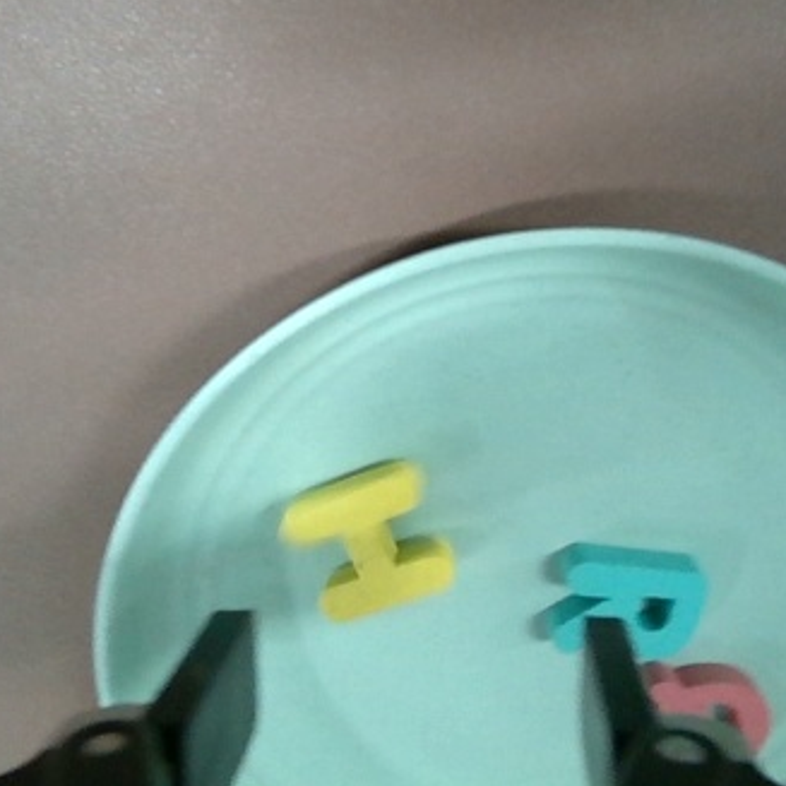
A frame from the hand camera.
<question>left/right + up/down from the tool axis to the mint green plate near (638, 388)
(1) right 4.6 cm, then down 4.7 cm
(2) right 4.6 cm, then up 4.7 cm
(3) left 4.6 cm, then down 4.7 cm
(4) left 4.6 cm, then up 4.7 cm</question>
<answer>(2)</answer>
<question>How far does the hand have to reach forward to get level with the mint green plate?
(1) 4.8 cm
(2) 21.9 cm
(3) 10.3 cm
(4) 2.3 cm</question>
<answer>(1)</answer>
